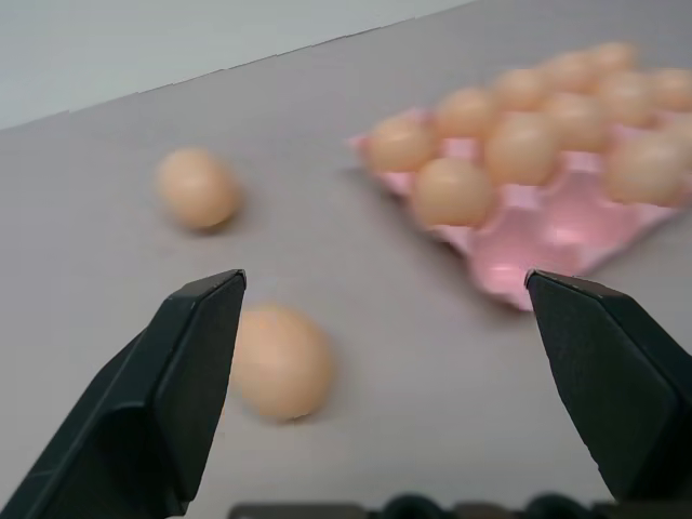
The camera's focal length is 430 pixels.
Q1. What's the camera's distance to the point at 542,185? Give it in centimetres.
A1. Roughly 21.5 cm.

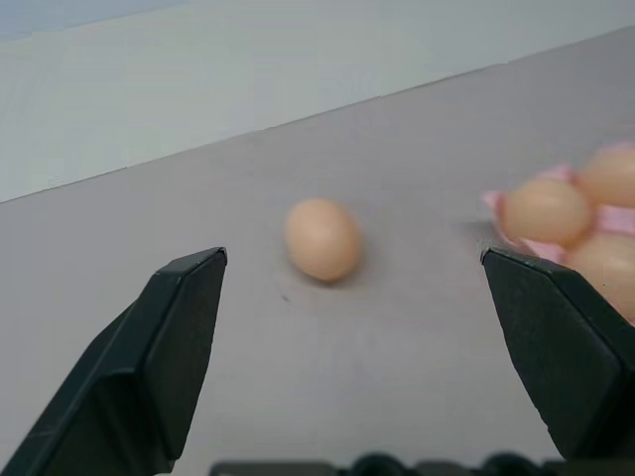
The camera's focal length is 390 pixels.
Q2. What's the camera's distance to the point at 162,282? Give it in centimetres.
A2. Roughly 7.5 cm.

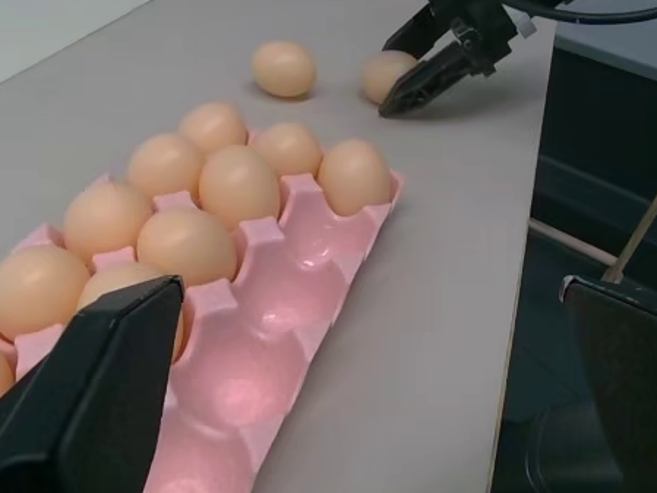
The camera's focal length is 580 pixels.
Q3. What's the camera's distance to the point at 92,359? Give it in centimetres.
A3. Roughly 6.8 cm.

